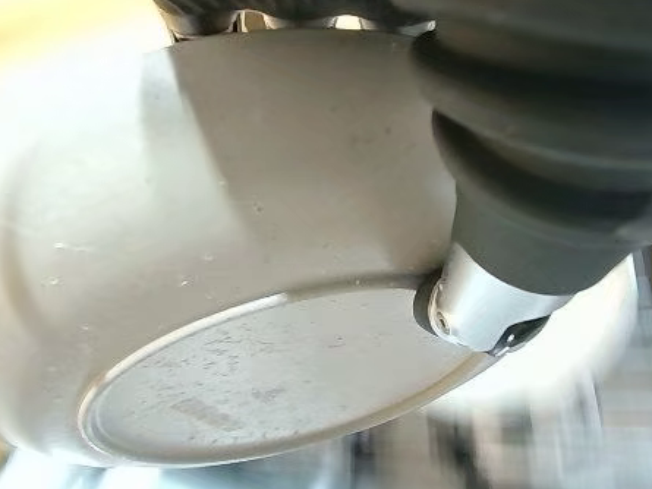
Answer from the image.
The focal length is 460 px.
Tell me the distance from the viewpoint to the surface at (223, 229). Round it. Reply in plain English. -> Seen from the camera, the surface at (223, 229) lies at a depth of 0.09m.
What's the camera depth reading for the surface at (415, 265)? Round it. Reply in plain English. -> Relative to the camera, the surface at (415, 265) sits at a depth of 0.10m.
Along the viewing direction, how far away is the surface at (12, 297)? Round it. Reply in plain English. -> In camera coordinates, the surface at (12, 297) has a depth of 0.10m.
